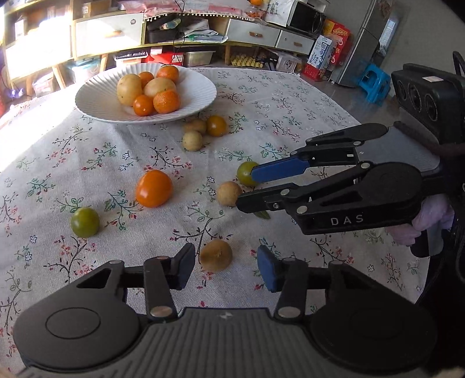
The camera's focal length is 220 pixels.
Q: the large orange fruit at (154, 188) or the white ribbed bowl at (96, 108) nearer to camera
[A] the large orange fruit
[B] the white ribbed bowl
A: [A] the large orange fruit
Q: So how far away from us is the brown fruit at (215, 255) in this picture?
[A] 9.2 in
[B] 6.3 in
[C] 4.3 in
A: [B] 6.3 in
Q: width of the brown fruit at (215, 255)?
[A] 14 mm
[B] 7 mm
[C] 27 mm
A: [C] 27 mm
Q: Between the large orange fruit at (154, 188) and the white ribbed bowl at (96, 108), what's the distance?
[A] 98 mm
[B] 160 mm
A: [B] 160 mm
